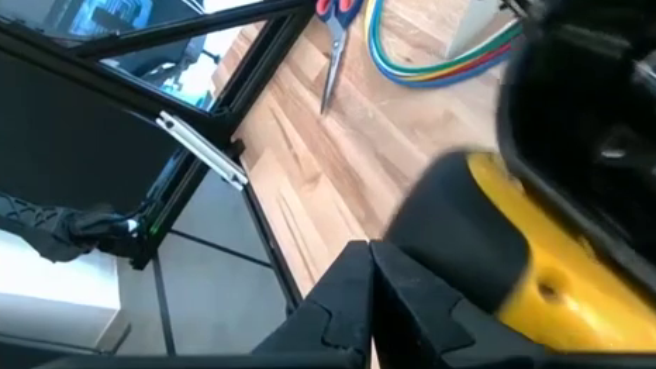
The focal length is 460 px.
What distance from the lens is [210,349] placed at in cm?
187.2

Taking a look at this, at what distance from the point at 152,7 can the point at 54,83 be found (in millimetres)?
1925

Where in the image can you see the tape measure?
(575, 285)

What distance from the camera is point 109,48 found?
539mm

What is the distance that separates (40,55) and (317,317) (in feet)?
1.898

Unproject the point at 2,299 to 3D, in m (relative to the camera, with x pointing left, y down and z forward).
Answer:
(1.611, 0.567, 2.223)

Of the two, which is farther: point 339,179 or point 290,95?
point 290,95

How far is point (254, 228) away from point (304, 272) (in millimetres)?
120

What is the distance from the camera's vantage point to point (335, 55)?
542mm

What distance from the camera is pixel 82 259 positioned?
8.804 ft

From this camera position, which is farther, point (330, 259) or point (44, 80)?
point (44, 80)

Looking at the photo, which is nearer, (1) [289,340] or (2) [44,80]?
(1) [289,340]

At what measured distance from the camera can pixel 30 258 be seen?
244.3cm

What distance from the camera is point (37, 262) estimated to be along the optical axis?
2.450m

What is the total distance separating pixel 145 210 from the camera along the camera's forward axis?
74.5 cm

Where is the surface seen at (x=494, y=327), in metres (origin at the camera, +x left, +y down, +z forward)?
(-0.023, 0.020, 0.064)

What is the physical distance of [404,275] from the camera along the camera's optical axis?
84mm

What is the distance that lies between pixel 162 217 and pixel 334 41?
39.3 cm
